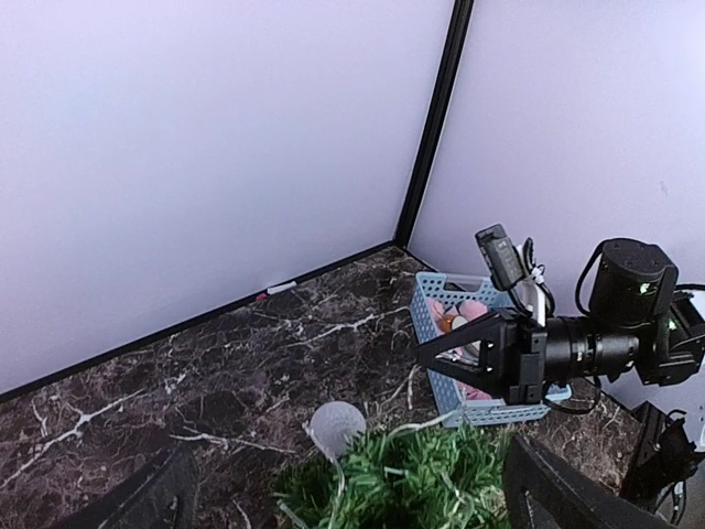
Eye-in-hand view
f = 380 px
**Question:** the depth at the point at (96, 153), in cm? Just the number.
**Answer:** 38

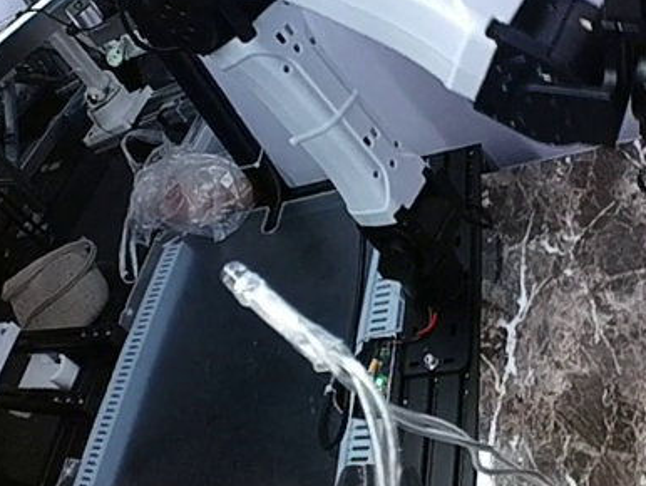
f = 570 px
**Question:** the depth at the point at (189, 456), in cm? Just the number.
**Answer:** 60

